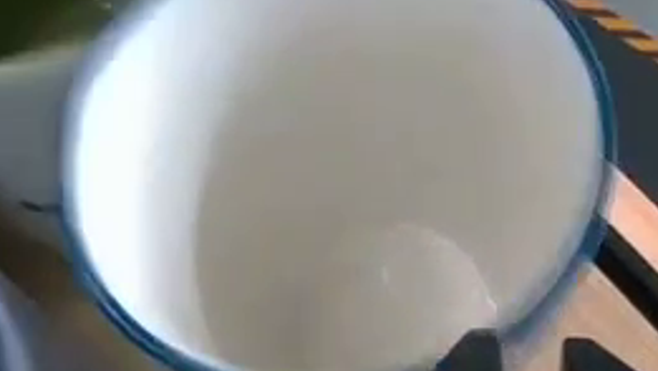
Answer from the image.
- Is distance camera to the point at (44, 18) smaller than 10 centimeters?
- No
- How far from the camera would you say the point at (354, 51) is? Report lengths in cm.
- 15.0 centimeters
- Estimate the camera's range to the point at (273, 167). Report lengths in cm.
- 15.3 centimeters
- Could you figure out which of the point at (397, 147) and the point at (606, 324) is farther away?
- The point at (606, 324)
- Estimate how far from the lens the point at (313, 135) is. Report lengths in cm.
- 15.4 centimeters
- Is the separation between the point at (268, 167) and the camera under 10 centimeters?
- No
